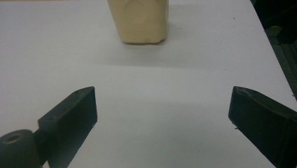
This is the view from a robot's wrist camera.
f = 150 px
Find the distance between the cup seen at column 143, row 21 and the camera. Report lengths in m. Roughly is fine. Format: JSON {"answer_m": 0.22}
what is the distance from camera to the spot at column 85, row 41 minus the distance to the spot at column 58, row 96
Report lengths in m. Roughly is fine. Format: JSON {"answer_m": 0.07}
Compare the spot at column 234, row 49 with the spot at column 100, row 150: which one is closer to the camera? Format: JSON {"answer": "spot at column 100, row 150"}
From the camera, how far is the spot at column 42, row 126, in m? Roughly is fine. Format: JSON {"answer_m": 0.06}
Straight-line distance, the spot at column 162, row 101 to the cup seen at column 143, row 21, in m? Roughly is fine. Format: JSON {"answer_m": 0.12}
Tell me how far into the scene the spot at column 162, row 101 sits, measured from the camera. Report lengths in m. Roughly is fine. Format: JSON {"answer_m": 0.19}
